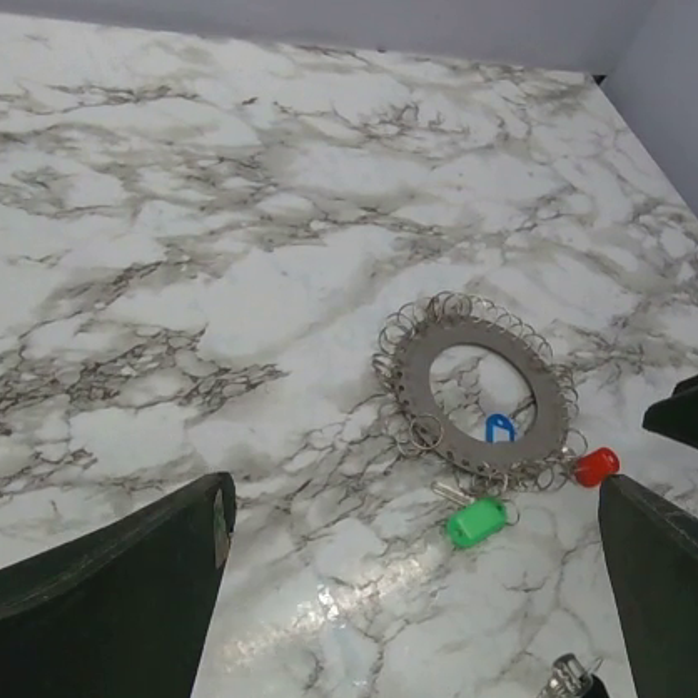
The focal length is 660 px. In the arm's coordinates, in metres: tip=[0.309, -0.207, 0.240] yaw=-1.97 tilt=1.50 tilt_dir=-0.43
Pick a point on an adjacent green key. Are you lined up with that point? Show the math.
Adjacent green key: pixel (483, 516)
Where the gripper would land if lowered vertically: (237, 688)
Gap right in the image ≈ 0.132 m
Gap up in the image ≈ 0.113 m
Image right, in the arm's axes = (cos(yaw), sin(yaw)) = (cos(-1.97), sin(-1.97)) = (-0.389, -0.921)
Image up, in the arm's axes = (-sin(yaw), cos(yaw)) = (0.921, -0.389)
Move = gap right × image right + gap up × image up = 0.132 × (-0.389, -0.921) + 0.113 × (0.921, -0.389) = (0.053, -0.166) m
Target = tip + move = (0.309, -0.207) + (0.053, -0.166) = (0.362, -0.373) m
Length of the move = √(0.053² + (-0.166)²) = 0.174 m
Lined up (within 0.02 m)? 0.174 ≥ 0.02, so no
